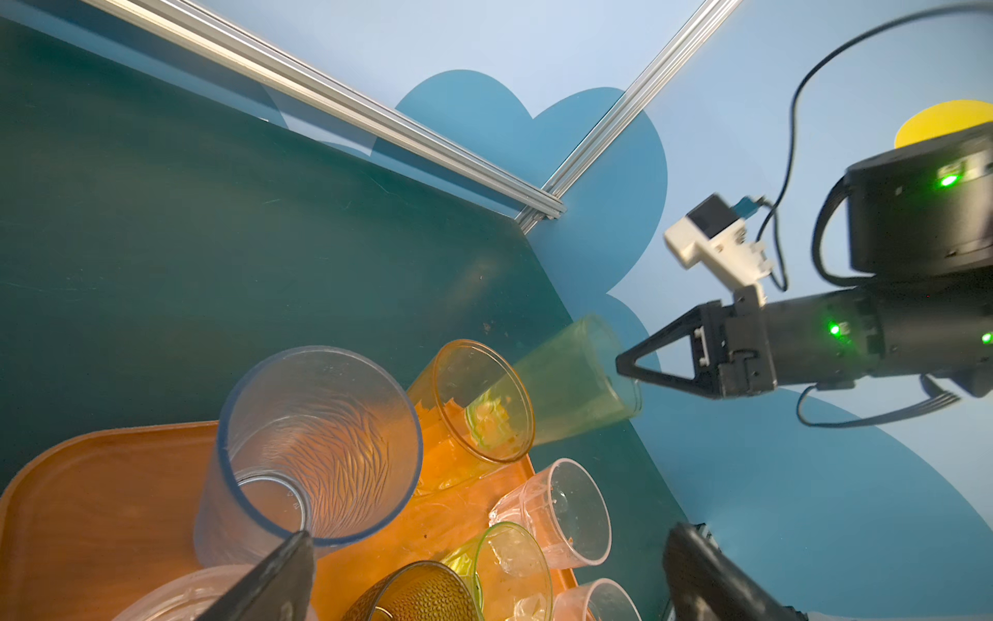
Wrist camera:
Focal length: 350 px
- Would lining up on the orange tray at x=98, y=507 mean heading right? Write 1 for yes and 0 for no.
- 0
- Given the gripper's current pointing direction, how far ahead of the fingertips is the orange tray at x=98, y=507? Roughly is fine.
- 3 inches
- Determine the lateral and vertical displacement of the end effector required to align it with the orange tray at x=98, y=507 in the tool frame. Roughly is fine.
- 8 inches left, then 3 inches down
